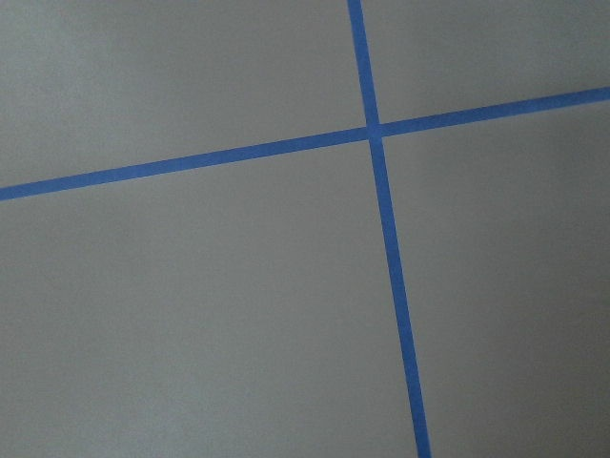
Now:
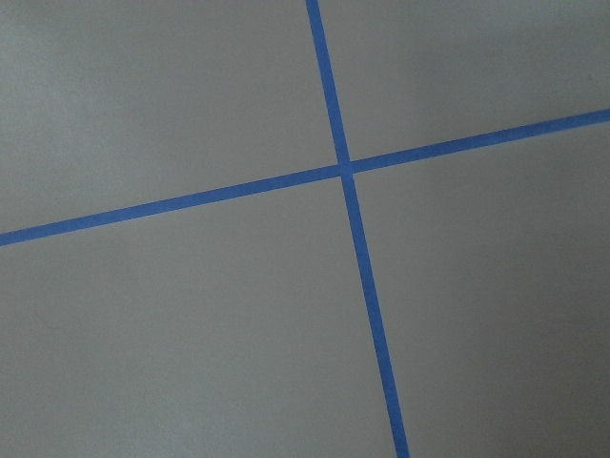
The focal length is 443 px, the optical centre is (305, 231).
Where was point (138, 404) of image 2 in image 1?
[146, 371]
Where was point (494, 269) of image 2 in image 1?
[526, 244]
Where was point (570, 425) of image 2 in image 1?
[596, 409]
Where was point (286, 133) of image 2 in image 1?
[312, 91]
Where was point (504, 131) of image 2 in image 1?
[545, 98]
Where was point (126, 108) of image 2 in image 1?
[142, 57]
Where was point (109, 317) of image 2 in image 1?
[118, 279]
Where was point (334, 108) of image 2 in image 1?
[364, 66]
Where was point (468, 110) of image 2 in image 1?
[507, 74]
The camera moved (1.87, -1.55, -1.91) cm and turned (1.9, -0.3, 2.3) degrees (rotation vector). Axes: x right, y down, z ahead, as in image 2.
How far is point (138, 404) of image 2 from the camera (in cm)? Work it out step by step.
In image 1: (146, 371)
Lens distortion: small
Without the rotation = (146, 371) rotated by (-1.9, 0.3, -2.3) degrees = (153, 393)
Shift in x = 153 - 138 = 15 px
Pixels from centre = 153 - 305 = -152 px
Depth = (focal length * move right - pixels from centre * move ahead) / shift = (443 * 1.87 - (-152) * (-1.91)) / 15 = (828.41 - 290.32) / 15 = 538.09 / 15 = 35.9 cm
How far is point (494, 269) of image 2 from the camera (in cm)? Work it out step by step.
In image 1: (526, 244)
Lens distortion: small
Without the rotation = (526, 244) rotated by (-1.9, 0.3, -2.3) degrees = (530, 250)
Shift in x = 530 - 494 = 36 px
Pixels from centre = 530 - 305 = 225 px
Depth = (focal length * move right - pixels from centre * move ahead) / shift = (443 * 1.87 - 225 * (-1.91)) / 36 = (828.41 - (-429.75)) / 36 = 1258.16 / 36 = 34.9 cm
